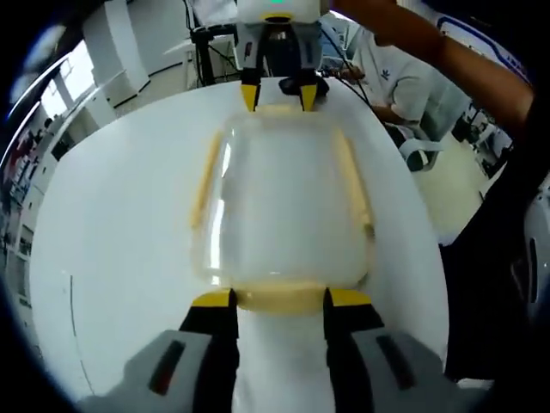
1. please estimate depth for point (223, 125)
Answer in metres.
0.259 meters
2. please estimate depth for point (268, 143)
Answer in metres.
0.227 meters
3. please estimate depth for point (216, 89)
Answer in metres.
0.332 meters
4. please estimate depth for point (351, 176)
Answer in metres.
0.199 meters
